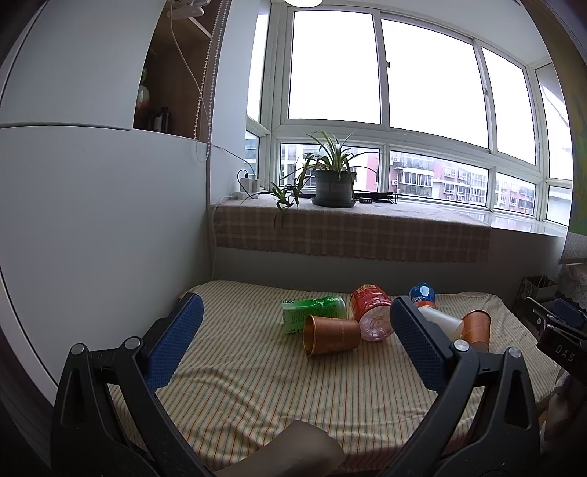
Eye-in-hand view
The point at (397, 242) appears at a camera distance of 60.2cm.
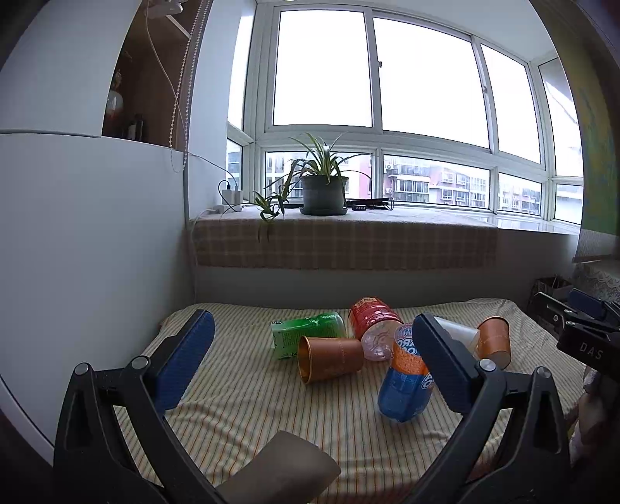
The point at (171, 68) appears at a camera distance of 44.3cm.
